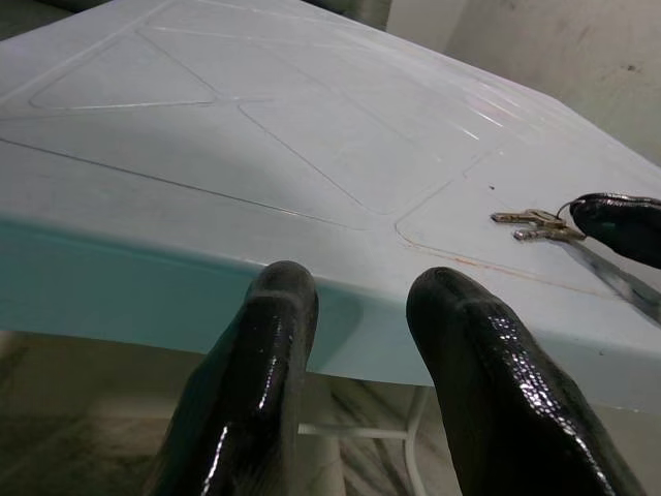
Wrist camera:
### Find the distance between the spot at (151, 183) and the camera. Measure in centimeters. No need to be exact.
14 cm

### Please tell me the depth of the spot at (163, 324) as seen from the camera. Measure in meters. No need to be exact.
0.13 m

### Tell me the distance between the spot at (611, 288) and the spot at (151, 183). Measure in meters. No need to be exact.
0.21 m

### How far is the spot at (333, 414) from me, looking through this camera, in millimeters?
900 mm

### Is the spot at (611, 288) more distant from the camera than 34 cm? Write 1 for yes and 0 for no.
0

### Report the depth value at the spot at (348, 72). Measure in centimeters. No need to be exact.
39 cm

